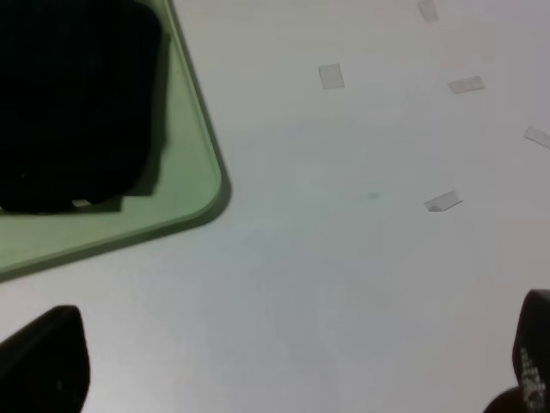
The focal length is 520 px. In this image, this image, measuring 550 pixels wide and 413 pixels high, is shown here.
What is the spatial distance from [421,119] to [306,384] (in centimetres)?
24.6

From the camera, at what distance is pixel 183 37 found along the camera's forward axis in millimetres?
523

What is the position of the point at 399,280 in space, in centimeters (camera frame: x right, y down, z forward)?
(9.0, 5.6, 37.8)

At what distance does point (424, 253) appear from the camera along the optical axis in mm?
389

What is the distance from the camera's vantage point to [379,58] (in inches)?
19.54

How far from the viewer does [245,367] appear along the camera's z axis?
13.79 inches

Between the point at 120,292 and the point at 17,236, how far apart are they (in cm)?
9.9

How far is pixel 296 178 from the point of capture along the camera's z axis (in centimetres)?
42.9

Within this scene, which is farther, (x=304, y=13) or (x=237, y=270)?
(x=304, y=13)

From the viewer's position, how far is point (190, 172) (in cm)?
43.2

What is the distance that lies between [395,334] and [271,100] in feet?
0.766

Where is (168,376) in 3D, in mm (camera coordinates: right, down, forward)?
(-71, 115, 350)

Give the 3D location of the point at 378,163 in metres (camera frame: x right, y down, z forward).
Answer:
(0.086, -0.033, 0.433)

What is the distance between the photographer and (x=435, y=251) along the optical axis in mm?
389

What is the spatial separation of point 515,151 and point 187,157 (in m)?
0.271

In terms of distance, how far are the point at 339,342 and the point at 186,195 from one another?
0.166 meters

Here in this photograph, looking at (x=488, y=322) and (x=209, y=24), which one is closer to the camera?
(x=488, y=322)

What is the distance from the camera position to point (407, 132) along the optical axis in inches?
17.66

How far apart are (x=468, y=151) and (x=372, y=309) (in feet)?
0.539

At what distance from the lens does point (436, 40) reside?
1.660 ft

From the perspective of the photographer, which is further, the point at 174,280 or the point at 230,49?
the point at 230,49
